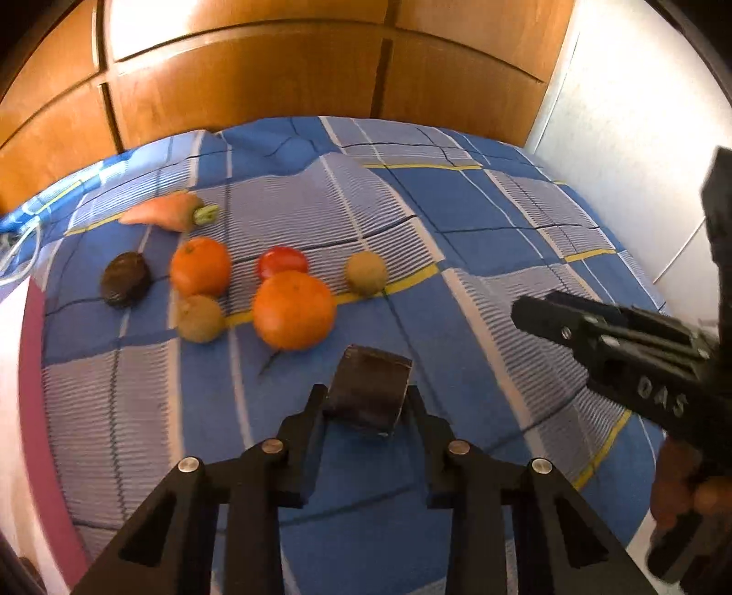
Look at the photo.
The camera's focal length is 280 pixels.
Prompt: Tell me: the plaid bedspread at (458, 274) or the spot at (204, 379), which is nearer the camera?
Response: the spot at (204, 379)

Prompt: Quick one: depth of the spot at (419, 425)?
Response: 3.5 inches

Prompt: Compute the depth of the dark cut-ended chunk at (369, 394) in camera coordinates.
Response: 4.0 inches

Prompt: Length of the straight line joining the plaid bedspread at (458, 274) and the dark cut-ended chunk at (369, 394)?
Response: 3.9 inches

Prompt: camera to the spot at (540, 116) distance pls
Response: 16.0 inches

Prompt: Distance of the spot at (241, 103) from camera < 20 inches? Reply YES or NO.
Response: YES

